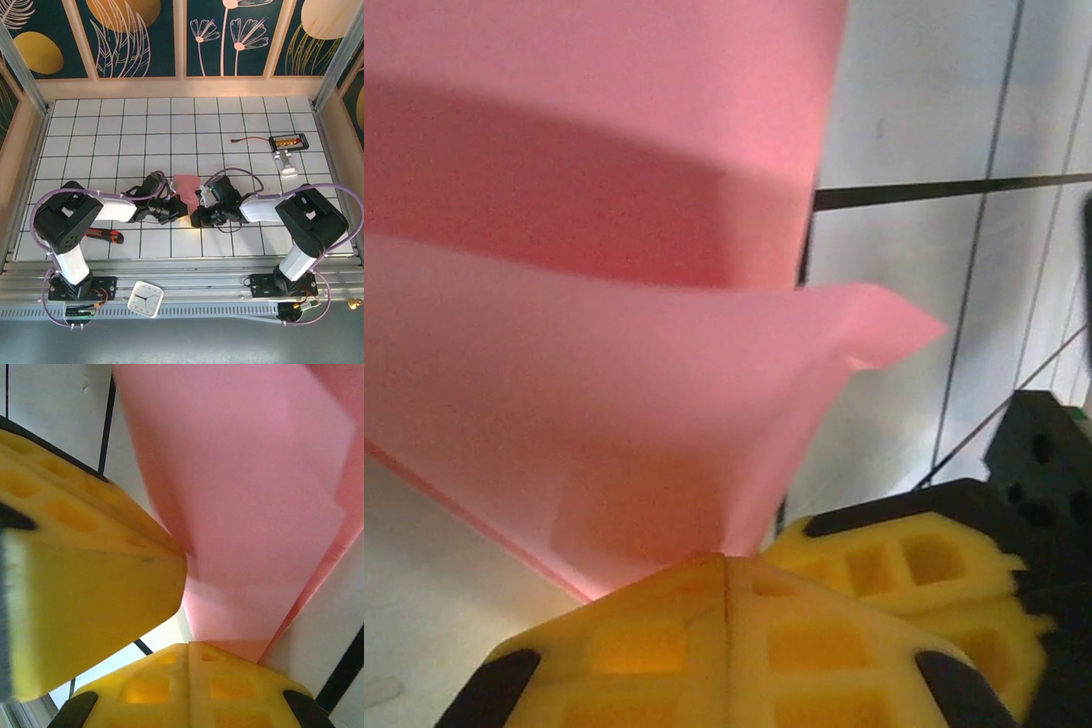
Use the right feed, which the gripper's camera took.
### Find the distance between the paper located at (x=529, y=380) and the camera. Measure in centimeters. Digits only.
7

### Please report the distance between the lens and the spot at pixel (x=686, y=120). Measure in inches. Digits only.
3

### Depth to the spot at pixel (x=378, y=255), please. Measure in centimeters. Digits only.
6

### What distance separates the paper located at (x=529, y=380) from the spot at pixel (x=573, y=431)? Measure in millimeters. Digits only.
10

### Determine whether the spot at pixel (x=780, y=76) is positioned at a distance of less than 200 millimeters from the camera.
Yes

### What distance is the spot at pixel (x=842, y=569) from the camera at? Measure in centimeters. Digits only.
11

